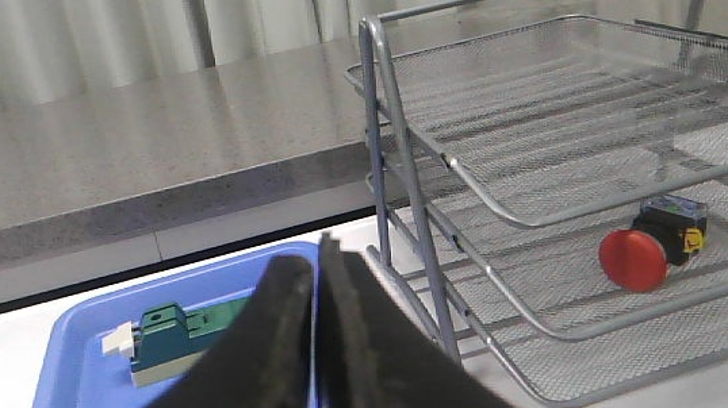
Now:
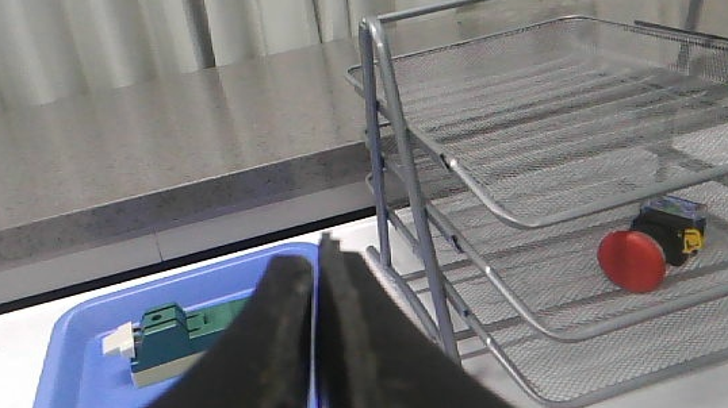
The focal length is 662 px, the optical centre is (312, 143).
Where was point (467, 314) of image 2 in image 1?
[467, 313]
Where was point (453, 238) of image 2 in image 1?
[454, 237]
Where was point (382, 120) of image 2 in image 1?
[382, 120]
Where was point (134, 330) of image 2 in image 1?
[134, 329]
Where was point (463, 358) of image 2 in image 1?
[463, 358]
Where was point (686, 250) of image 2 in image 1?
[687, 249]
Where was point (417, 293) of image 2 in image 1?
[417, 293]
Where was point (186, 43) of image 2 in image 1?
[185, 43]
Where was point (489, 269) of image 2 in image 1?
[489, 268]
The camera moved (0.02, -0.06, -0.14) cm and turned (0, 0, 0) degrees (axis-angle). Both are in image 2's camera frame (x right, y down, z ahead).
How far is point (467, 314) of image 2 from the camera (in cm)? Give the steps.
In image 1: (467, 313)
Lens distortion: small
Without the rotation = (467, 313) rotated by (0, 0, 0) degrees = (467, 313)
Disparity in y = 313 - 314 = -1 px, too small to triangulate
Depth by eye ≈ 44.9 cm
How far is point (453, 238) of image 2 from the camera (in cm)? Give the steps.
In image 1: (454, 237)
Lens distortion: small
Without the rotation = (454, 237) rotated by (0, 0, 0) degrees = (454, 237)
Disparity in x = 454 - 453 = 1 px, too small to triangulate
Depth by eye ≈ 42.8 cm
